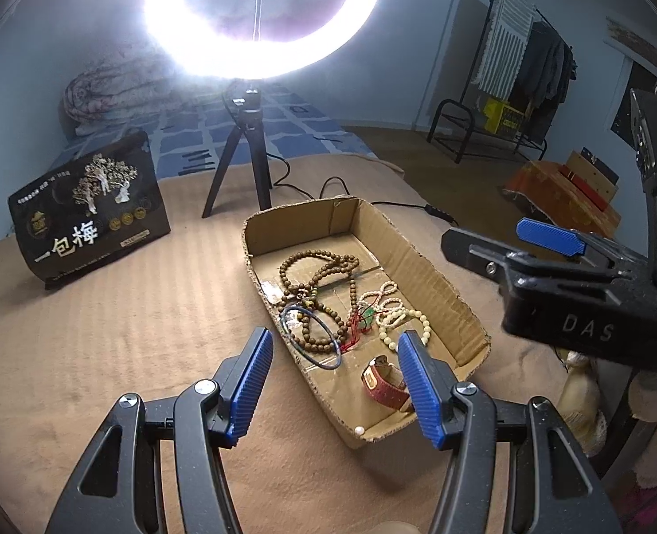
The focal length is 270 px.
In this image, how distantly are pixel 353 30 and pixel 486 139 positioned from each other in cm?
254.9

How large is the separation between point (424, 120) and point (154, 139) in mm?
2012

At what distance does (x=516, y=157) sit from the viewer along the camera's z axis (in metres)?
2.196

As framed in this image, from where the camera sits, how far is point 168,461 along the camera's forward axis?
0.167m

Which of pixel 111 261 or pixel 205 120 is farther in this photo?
pixel 205 120

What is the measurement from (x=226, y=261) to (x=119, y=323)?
163 mm

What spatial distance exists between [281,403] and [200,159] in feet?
1.758

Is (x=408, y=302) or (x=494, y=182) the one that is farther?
(x=494, y=182)

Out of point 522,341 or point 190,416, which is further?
point 522,341

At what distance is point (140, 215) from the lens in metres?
0.299

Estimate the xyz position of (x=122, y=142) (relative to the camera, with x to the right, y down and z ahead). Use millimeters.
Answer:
(-260, -155, 245)

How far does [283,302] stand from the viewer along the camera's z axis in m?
0.295

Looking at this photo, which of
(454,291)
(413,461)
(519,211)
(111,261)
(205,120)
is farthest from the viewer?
(519,211)

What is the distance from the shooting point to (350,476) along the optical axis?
190 millimetres

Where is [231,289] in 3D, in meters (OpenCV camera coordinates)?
(-0.115, 0.026, 0.309)

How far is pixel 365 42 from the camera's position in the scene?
1.286m

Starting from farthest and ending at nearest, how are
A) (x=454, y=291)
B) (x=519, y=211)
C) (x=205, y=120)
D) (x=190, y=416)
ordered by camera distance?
1. (x=519, y=211)
2. (x=205, y=120)
3. (x=454, y=291)
4. (x=190, y=416)

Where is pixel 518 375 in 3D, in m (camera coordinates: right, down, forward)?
(0.249, 0.144, 0.277)

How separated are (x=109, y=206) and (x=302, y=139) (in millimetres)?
513

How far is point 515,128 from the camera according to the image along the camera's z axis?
1.670 meters

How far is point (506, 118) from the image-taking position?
1.554 meters

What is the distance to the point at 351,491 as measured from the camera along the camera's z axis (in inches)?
7.08

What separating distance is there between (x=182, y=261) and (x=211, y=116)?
2.168ft
